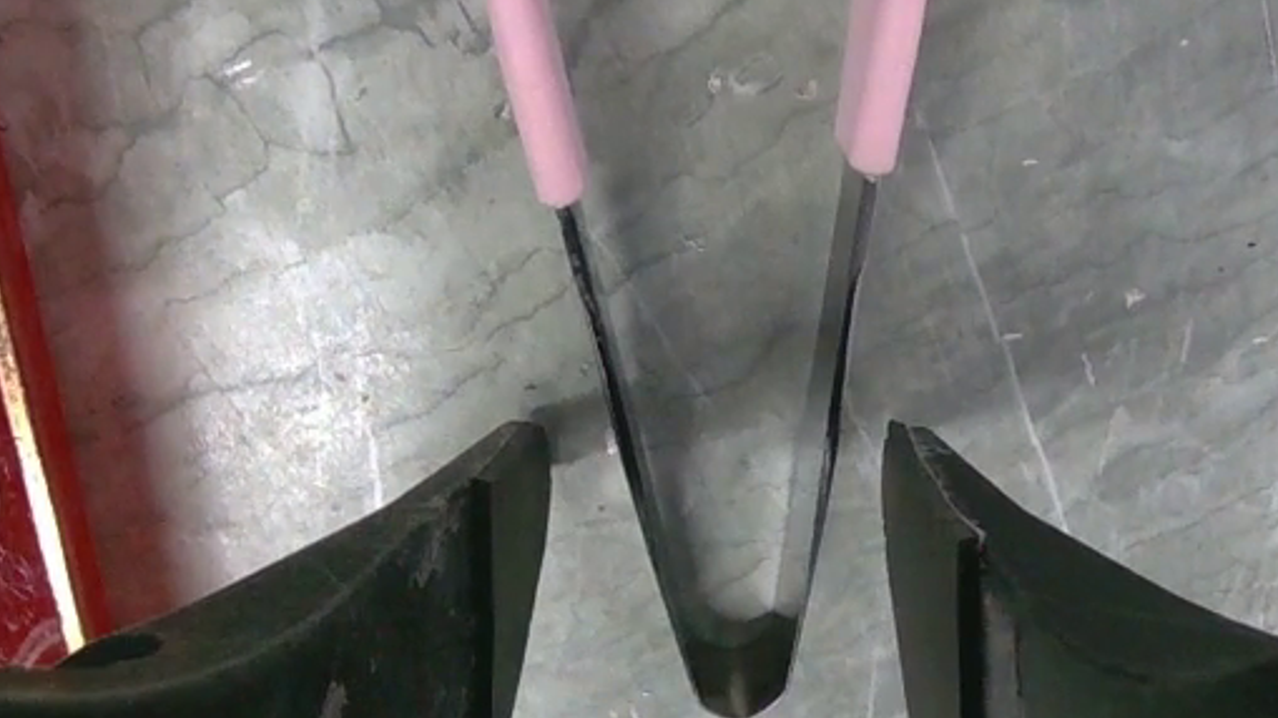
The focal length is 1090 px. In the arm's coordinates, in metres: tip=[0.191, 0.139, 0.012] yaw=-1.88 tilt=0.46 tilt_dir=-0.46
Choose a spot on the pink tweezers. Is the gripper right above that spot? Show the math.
Pink tweezers: pixel (734, 653)
Going straight down, the gripper lands at: (714, 424)
Gap right in the image ≈ 0.002 m
Gap up in the image ≈ -0.042 m
Image right, in the arm's axes = (cos(yaw), sin(yaw)) = (cos(-1.88), sin(-1.88)) = (-0.304, -0.953)
Image up, in the arm's axes = (-sin(yaw), cos(yaw)) = (0.953, -0.304)
Move = gap right × image right + gap up × image up = 0.002 × (-0.304, -0.953) + (-0.042) × (0.953, -0.304) = (-0.041, 0.011) m
Target = tip + move = (0.191, 0.139) + (-0.041, 0.011) = (0.150, 0.150) m
Distance to move = √((-0.041)² + 0.011²) = 0.042 m
Lined up (within 0.02 m)? 0.042 ≥ 0.02, so no
